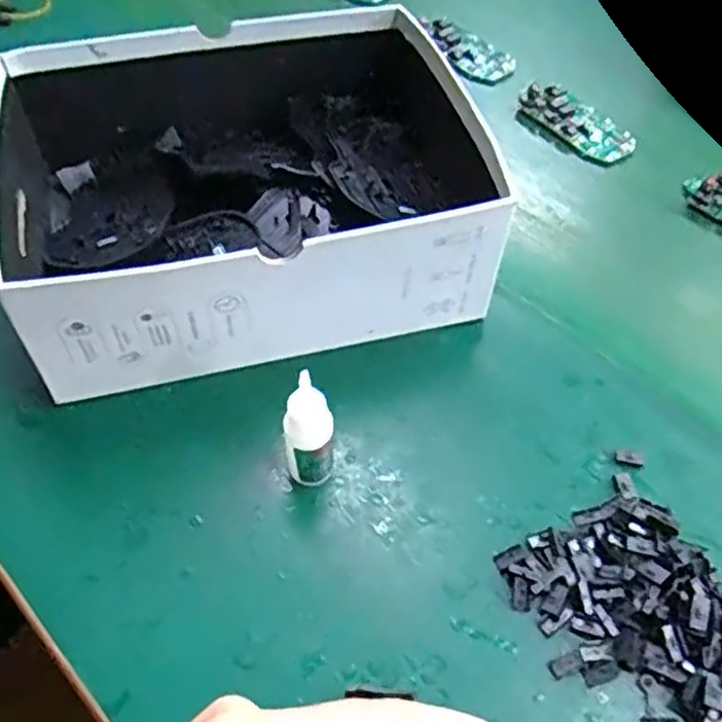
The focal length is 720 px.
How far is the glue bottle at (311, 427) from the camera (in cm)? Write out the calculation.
Edges: (306, 369), (306, 486)
Actual size ≈ 5.3 cm
Size in pixels = 486 − 369 = 117 px
Distance from the camera = focal length × actual size / size in pixels = 720 × 5.3 / 117 = 32.6 cm
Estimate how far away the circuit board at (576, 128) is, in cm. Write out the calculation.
Edges: (525, 88), (626, 158)
Actual size ≈ 9.2 cm
Size in pixels = √((626 − 525)² + (158 − 88)²) = 123 px
Distance from the camera = focal length × actual size / size in pixels = 720 × 9.2 / 123 = 53.9 cm
